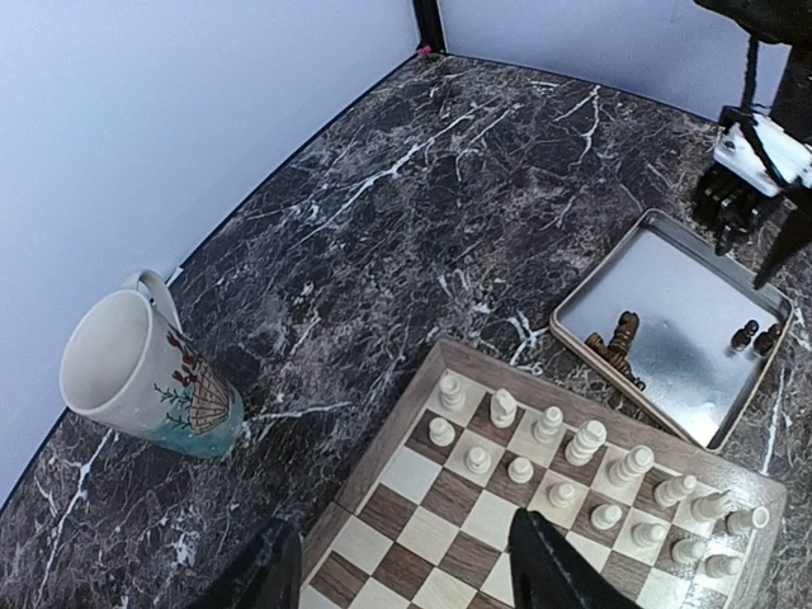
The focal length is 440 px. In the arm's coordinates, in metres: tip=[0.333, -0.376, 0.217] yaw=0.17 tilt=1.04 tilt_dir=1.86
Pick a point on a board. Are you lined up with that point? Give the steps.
Board: at (412, 533)
Going straight down, the gripper lands at: (462, 556)
Error right in the image ≈ -0.030 m
Error up in the image ≈ 0.016 m
Image right, in the arm's axes = (cos(yaw), sin(yaw)) = (cos(0.17), sin(0.17)) = (0.986, 0.169)
Image up, in the arm's axes = (-sin(yaw), cos(yaw)) = (-0.169, 0.986)
Move = error right × image right + error up × image up = -0.030 × (0.986, 0.169) + 0.016 × (-0.169, 0.986) = (-0.032, 0.011) m
Goal = tip + move = (0.333, -0.376) + (-0.032, 0.011) = (0.301, -0.365) m
Length of the move = √((-0.032)² + 0.011²) = 0.034 m
Lined up (within 0.02 m)? 0.034 ≥ 0.02, so no
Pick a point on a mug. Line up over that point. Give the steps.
Mug: at (133, 339)
Going straight down, the gripper lands at: (462, 556)
Error right in the image ≈ -0.230 m
Error up in the image ≈ 0.140 m
Image right, in the arm's axes = (cos(yaw), sin(yaw)) = (cos(0.17), sin(0.17)) = (0.986, 0.169)
Image up, in the arm's axes = (-sin(yaw), cos(yaw)) = (-0.169, 0.986)
Move = error right × image right + error up × image up = -0.230 × (0.986, 0.169) + 0.140 × (-0.169, 0.986) = (-0.250, 0.099) m
Goal = tip + move = (0.333, -0.376) + (-0.250, 0.099) = (0.083, -0.277) m
Length of the move = √((-0.250)² + 0.099²) = 0.269 m
Already lined up (within 0.02 m)? 0.269 ≥ 0.02, so no
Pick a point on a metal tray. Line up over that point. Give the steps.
Metal tray: at (692, 297)
Going straight down, the gripper lands at: (462, 556)
Error right in the image ≈ 0.213 m
Error up in the image ≈ 0.173 m
Image right, in the arm's axes = (cos(yaw), sin(yaw)) = (cos(0.17), sin(0.17)) = (0.986, 0.169)
Image up, in the arm's axes = (-sin(yaw), cos(yaw)) = (-0.169, 0.986)
Move = error right × image right + error up × image up = 0.213 × (0.986, 0.169) + 0.173 × (-0.169, 0.986) = (0.181, 0.207) m
Goal = tip + move = (0.333, -0.376) + (0.181, 0.207) = (0.514, -0.169) m
Length of the move = √(0.181² + 0.207²) = 0.275 m
Already lined up (within 0.02 m)? 0.275 ≥ 0.02, so no
